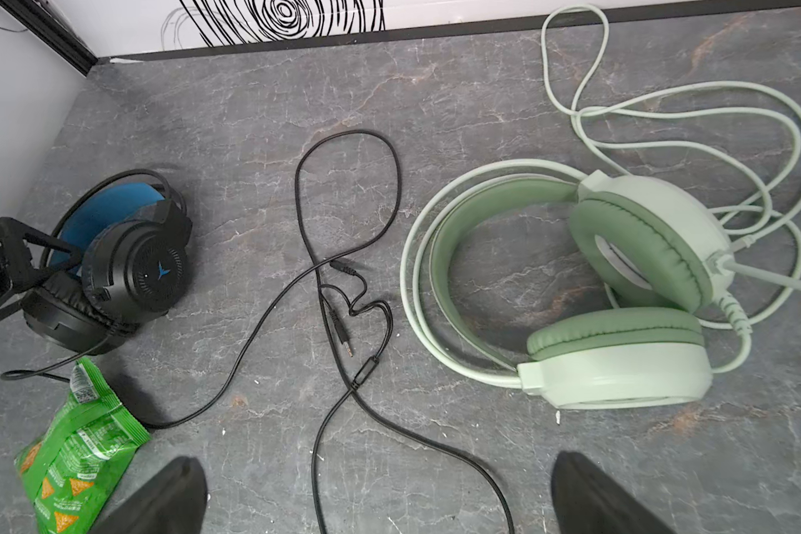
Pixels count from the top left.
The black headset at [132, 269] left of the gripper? yep
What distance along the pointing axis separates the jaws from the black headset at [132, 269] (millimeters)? 254 mm
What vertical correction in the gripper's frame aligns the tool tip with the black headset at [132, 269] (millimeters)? down 79 mm
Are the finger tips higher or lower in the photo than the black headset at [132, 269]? lower
